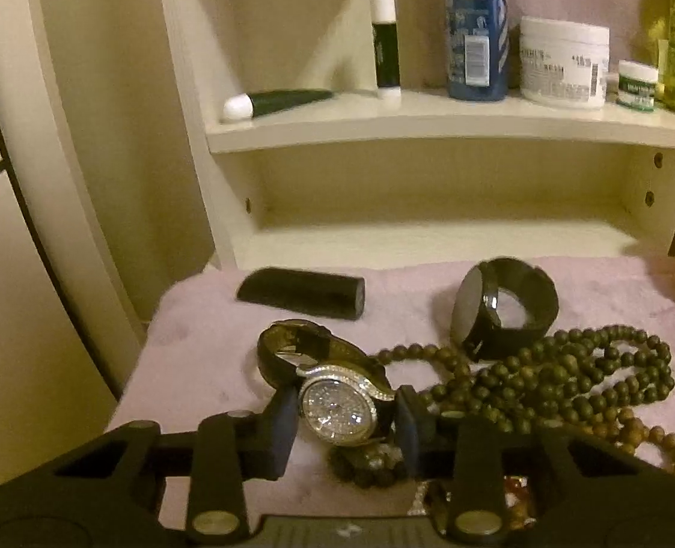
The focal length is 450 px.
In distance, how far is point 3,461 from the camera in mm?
291

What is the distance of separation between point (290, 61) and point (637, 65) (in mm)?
253

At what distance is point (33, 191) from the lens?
0.318 metres

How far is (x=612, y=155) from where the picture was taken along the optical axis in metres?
0.320

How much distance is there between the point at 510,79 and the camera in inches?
10.78

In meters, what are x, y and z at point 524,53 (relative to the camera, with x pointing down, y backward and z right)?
(-0.143, -0.246, 0.118)

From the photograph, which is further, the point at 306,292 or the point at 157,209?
the point at 157,209

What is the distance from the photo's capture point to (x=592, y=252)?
0.287 m

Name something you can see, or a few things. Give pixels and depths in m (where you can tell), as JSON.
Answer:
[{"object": "watch", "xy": [339, 408], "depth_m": 0.137}, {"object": "black cuff", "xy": [504, 306]}, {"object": "mauve cloth", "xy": [204, 362], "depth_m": 0.220}, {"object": "black tube", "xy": [301, 293], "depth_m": 0.244}]

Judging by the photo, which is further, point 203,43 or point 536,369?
point 203,43

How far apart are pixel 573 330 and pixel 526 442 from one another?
0.437 feet

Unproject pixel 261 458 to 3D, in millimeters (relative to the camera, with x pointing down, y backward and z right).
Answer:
(38, -87, -16)

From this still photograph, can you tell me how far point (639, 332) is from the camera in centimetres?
19.4

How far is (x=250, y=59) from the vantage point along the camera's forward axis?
303mm

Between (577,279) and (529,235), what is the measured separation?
0.224ft

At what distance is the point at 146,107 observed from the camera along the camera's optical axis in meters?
0.334

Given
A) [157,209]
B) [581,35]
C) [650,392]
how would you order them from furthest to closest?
[157,209] > [581,35] > [650,392]

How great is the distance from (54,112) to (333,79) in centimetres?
22.2
